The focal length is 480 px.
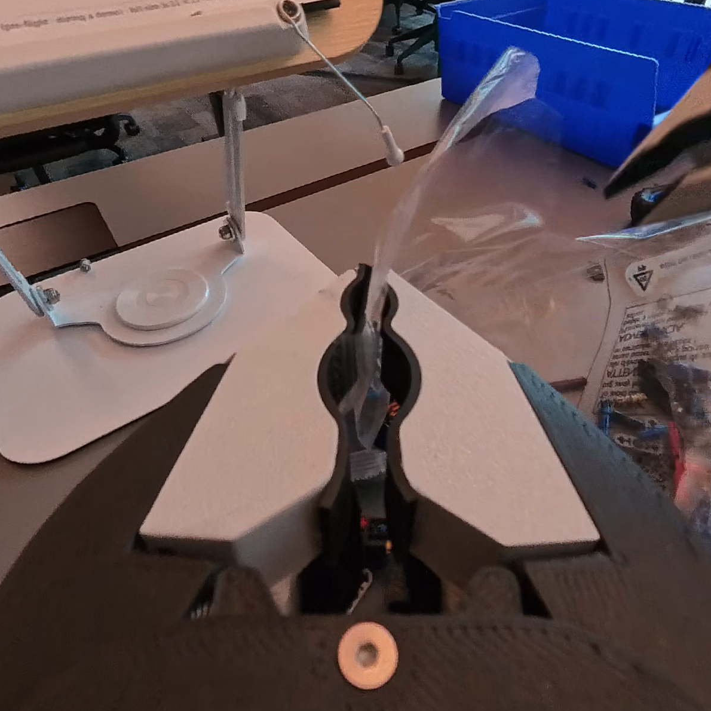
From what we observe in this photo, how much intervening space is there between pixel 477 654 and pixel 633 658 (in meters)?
0.016

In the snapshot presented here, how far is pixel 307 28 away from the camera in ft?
0.763

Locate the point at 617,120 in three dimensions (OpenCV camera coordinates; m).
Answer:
(0.246, -0.222, 0.424)

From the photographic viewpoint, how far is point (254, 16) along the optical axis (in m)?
0.208

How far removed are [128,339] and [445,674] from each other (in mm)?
312

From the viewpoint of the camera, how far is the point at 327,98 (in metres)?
2.536

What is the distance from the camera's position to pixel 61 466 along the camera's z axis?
266 millimetres

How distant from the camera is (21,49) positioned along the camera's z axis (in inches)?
6.99

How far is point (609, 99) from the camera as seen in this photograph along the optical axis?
42.0cm

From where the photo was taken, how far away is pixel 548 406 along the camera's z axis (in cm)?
8.4

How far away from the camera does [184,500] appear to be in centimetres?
7.2

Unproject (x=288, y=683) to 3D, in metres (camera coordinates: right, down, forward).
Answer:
(-0.006, 0.032, 0.050)

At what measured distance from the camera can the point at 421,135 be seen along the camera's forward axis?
526 millimetres

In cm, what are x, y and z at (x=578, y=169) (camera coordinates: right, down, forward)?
(22.4, -18.9, 46.0)
